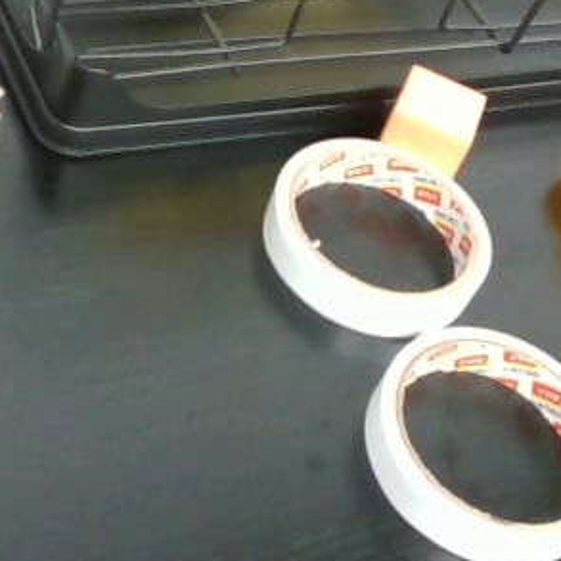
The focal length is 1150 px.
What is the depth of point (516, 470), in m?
0.43
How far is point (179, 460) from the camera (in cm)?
39.9
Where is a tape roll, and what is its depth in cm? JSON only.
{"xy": [359, 305], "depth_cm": 45.2}
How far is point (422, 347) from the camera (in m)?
0.44
